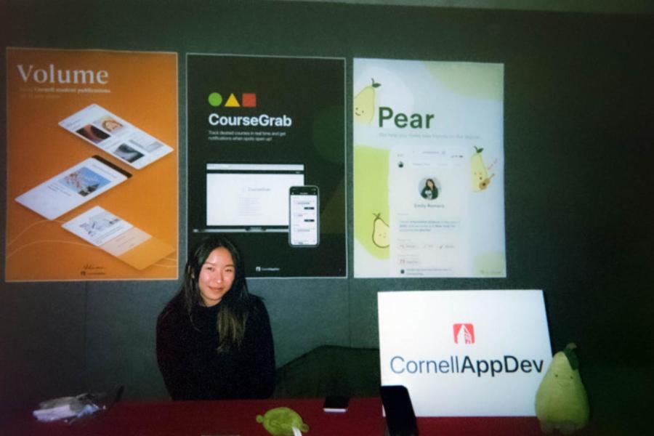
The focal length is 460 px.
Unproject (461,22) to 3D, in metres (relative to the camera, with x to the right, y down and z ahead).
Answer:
(0.62, -0.90, 2.11)

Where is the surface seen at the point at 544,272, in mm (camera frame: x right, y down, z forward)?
(995, 251, 2100)

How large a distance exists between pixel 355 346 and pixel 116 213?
1.19 meters

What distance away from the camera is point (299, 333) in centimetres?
201

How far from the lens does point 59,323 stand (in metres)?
1.93

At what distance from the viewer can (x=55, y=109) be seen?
196cm

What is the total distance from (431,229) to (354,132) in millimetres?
555

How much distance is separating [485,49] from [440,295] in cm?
118

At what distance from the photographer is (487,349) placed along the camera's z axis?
1682mm

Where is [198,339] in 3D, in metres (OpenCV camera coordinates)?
(-0.55, 0.52, 1.96)

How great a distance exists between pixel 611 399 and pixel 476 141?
1308 millimetres

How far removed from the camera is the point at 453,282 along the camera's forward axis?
6.79ft

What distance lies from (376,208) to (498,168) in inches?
23.6

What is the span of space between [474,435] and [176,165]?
1544 millimetres

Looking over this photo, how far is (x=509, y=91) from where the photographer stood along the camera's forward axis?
2127 millimetres

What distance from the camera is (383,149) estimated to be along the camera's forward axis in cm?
206

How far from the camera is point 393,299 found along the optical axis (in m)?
1.73

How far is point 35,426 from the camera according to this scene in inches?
60.8
